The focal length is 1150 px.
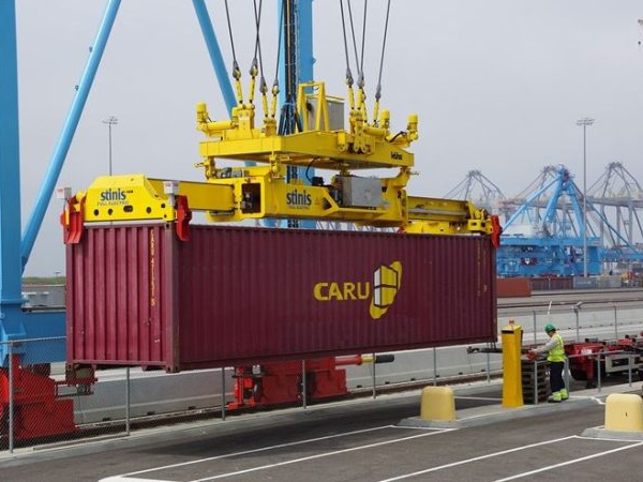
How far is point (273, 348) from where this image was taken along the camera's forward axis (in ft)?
60.9

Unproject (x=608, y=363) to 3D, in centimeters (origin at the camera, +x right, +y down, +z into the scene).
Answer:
(655, 281, 2609)

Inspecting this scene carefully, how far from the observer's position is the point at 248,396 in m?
22.8

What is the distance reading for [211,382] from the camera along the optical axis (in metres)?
22.9

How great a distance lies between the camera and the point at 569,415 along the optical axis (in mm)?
21035

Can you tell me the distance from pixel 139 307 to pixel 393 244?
5569mm

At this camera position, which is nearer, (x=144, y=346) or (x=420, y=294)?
(x=144, y=346)

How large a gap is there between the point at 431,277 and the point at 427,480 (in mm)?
8005

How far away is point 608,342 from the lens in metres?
27.8

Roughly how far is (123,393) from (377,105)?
7.19 metres

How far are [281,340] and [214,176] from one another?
11.2 ft

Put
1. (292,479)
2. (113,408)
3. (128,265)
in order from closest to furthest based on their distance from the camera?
(292,479) → (128,265) → (113,408)

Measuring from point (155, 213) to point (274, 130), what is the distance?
334 cm

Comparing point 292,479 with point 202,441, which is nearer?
point 292,479

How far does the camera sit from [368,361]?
2528cm

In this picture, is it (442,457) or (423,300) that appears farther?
(423,300)

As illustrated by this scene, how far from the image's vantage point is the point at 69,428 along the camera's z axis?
750 inches

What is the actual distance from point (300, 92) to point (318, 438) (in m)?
6.31

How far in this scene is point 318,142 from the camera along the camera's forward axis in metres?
19.9

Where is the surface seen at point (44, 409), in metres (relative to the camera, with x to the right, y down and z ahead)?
(-4.44, 2.71, 18.63)

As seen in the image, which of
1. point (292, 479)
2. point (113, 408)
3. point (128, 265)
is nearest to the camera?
point (292, 479)

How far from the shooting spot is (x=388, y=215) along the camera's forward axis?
21703 millimetres

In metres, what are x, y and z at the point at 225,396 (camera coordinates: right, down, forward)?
(-1.87, 3.04, 22.54)
